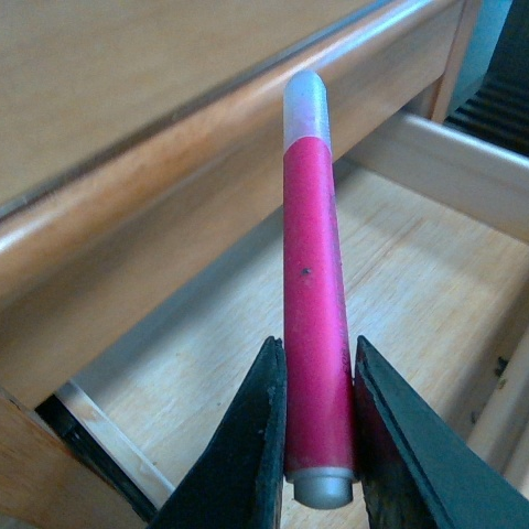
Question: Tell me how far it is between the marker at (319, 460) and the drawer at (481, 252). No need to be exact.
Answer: 346 millimetres.

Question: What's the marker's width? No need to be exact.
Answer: 14 millimetres.

